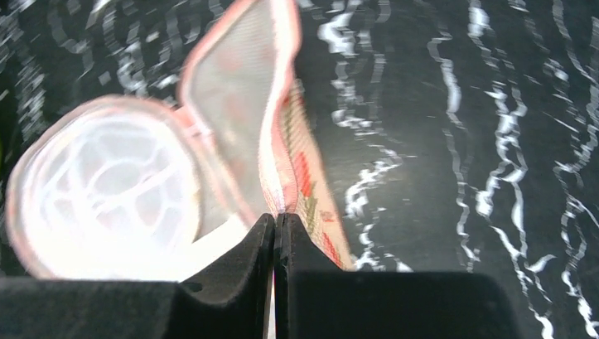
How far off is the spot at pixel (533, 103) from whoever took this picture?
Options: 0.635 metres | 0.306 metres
0.306 metres
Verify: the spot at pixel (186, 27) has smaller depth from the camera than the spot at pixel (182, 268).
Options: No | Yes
No
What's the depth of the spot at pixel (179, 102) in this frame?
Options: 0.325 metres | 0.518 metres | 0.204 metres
0.325 metres
